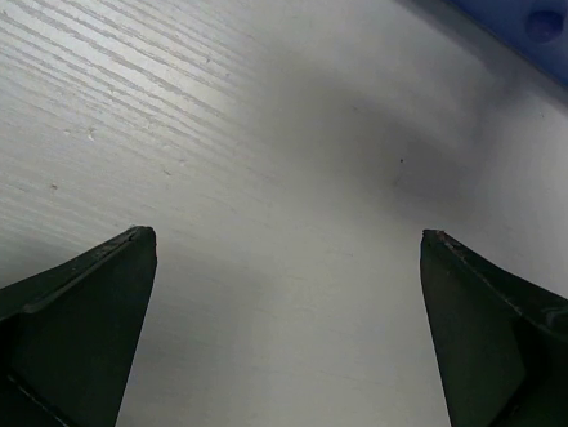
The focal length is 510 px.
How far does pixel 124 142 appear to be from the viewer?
204 millimetres

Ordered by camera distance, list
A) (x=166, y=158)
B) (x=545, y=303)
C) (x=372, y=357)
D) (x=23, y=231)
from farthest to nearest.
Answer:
(x=372, y=357), (x=166, y=158), (x=23, y=231), (x=545, y=303)

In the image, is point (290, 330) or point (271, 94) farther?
point (290, 330)

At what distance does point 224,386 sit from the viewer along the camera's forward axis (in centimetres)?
23.9

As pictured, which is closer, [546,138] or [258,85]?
[258,85]

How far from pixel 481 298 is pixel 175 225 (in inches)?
5.83

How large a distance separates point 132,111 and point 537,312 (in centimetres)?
16.9

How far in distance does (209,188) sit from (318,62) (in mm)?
83

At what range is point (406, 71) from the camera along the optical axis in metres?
0.27

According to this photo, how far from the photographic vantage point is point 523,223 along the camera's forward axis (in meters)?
0.34

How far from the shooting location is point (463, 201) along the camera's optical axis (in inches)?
12.00

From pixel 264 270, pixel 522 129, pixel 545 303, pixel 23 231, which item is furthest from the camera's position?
pixel 522 129

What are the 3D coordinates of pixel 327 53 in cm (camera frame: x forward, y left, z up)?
(24.6, -2.2, 7.9)

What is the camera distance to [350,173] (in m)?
0.26

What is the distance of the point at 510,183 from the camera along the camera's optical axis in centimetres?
32.5

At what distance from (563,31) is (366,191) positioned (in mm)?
149

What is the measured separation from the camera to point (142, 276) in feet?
0.47

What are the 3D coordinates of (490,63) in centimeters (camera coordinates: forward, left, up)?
(30.4, -12.9, 9.3)

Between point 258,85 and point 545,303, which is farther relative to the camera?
point 258,85

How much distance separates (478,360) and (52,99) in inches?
6.68

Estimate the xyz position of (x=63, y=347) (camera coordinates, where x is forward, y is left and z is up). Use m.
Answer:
(0.097, 0.041, -0.025)

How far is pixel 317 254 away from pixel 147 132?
103 mm

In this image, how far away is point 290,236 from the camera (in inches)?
9.73
